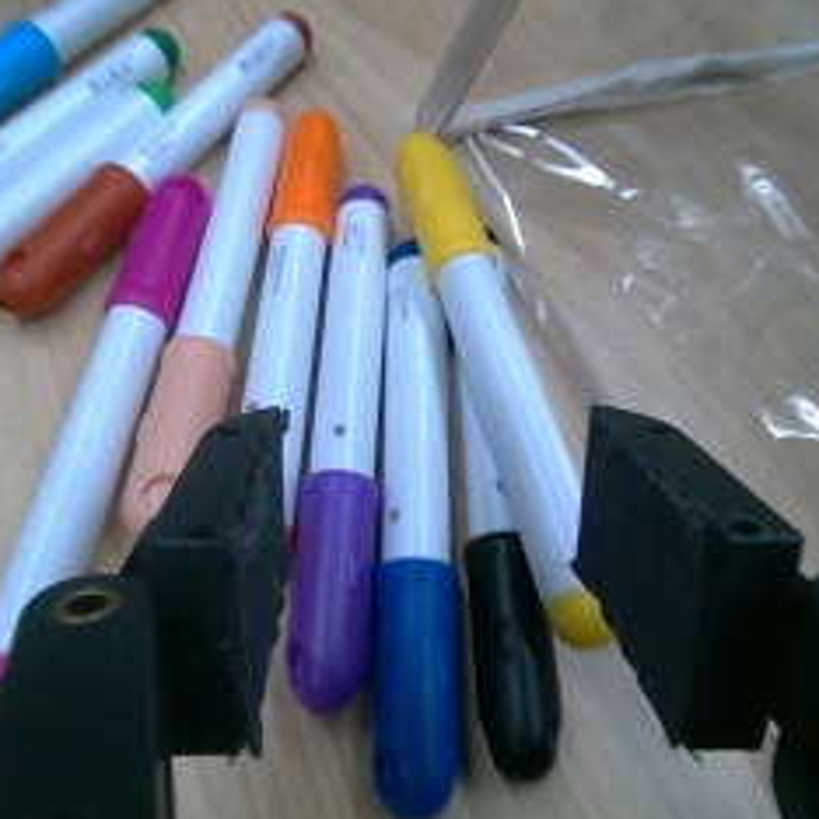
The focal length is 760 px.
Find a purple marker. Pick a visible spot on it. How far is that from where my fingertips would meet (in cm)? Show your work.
Where the fingertips would meet: pixel (429, 458), depth ~ 11.2 cm
Purple marker: pixel (47, 561), depth ~ 14.8 cm
Ahead = object depth - fingertip depth = 14.8 - 11.2 = 3.6 cm
Right of the fingertips ~ -7.2 cm
Down from the fingertips ~ 2.2 cm
Distance = sqrt(ahead**2 + right**2 + down**2) = sqrt(3.6**2 + (-7.2)**2 + 2.2**2) = 8.3 cm
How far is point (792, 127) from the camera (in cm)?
25.8
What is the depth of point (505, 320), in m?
0.171
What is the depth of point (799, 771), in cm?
6.8
